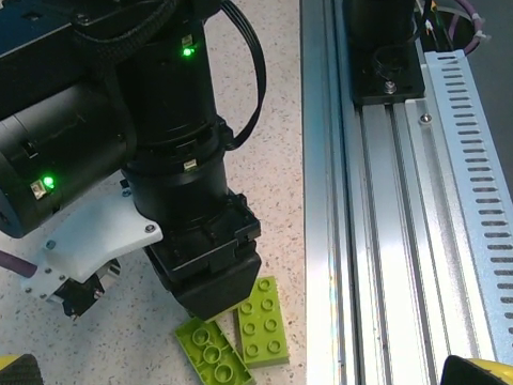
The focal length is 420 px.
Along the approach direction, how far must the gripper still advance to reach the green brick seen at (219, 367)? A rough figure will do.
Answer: 15 centimeters.
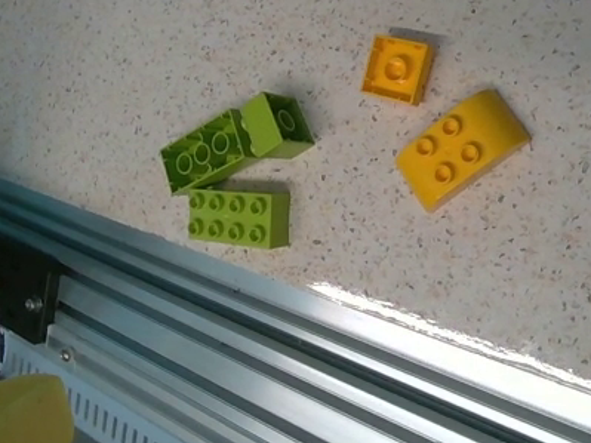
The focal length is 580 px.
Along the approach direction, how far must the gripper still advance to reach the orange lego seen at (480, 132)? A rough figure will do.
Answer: 19 centimeters.
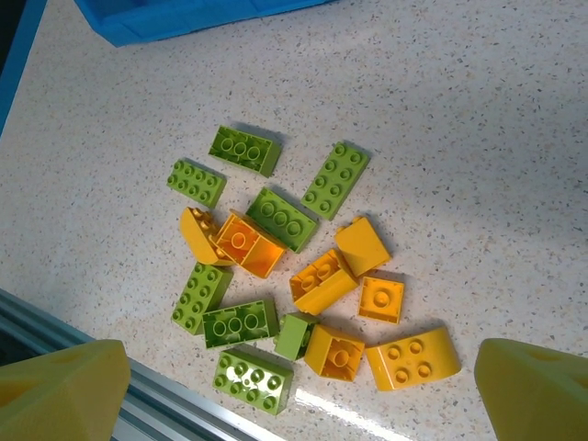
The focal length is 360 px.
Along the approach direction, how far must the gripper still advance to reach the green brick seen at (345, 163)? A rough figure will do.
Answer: 23 centimeters.
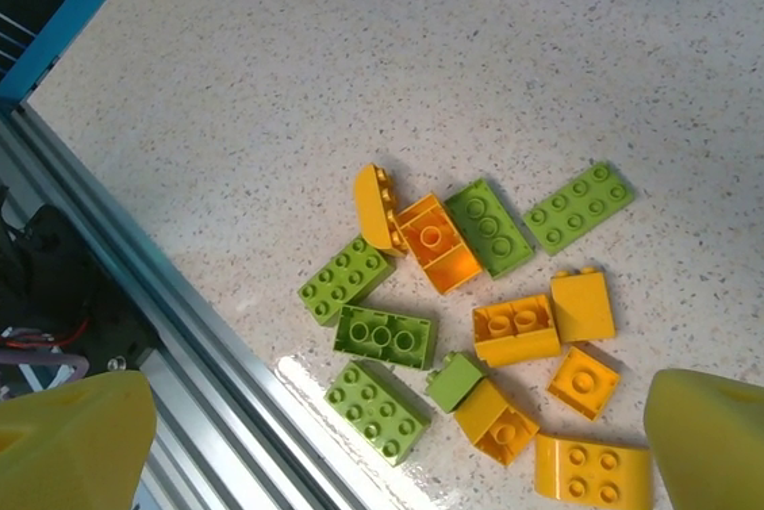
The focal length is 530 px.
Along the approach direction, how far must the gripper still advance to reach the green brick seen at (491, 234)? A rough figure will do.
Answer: 24 centimeters.
